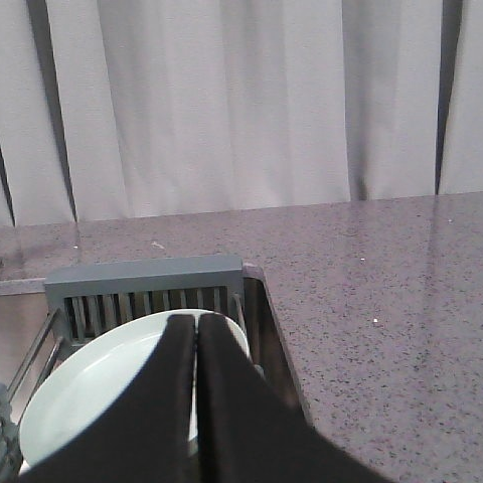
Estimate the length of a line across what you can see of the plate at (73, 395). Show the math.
Real size: about 16.0 cm
Edge pixels: (20, 446), (163, 312)
Size in pixels = sqrt((163 - 20)^2 + (446 - 312)^2) = 196 px
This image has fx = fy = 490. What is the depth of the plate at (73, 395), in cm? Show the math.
Distance = focal length * real size / size in pixels = 490 * 16.0 / 196 = 40.0 cm
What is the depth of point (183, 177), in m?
0.636
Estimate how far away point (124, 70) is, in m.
0.598
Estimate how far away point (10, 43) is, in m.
0.573
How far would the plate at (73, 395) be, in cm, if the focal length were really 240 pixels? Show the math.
Distance = focal length * real size / size in pixels = 240 * 16.0 / 196 = 19.6 cm
